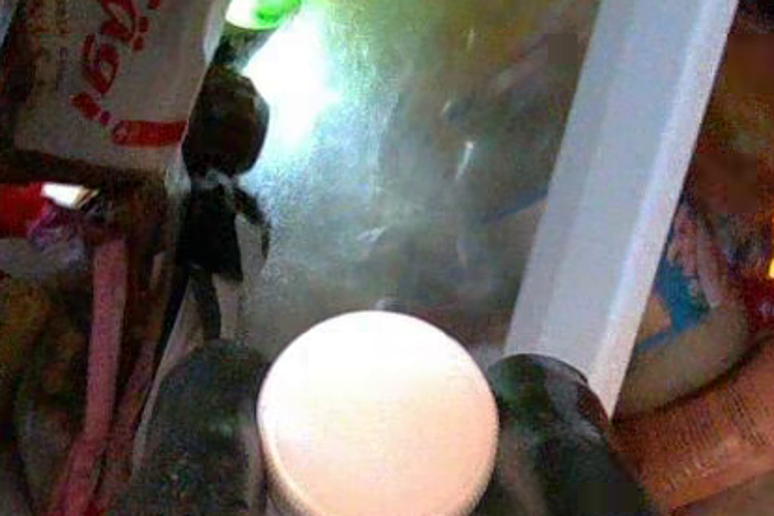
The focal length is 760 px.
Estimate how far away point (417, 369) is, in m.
0.09
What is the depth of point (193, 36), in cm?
34.2
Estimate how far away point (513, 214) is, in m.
0.32
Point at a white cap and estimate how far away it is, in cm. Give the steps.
Location: (376, 408)
Edges: (262, 440), (496, 440)
Size in the image = 496 − 262 = 234 px
Physical size ≈ 2.6 cm
Distance from the camera = focal length × physical size ÷ size in the image = 760 × 2.6 ÷ 234 = 8.4 cm
